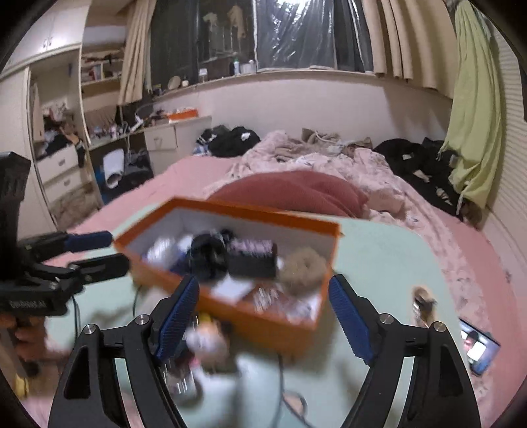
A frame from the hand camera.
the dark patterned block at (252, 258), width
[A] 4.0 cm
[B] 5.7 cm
[B]
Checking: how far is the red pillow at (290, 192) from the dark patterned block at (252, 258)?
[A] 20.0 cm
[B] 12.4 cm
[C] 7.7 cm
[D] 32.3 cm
[A]
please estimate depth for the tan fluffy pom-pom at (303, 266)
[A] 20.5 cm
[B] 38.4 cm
[A]
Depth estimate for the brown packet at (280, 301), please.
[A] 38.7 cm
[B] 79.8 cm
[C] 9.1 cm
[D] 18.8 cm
[D]
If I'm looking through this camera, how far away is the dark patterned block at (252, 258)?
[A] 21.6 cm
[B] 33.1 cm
[A]
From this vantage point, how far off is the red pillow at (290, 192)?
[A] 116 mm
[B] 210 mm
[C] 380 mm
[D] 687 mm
[C]
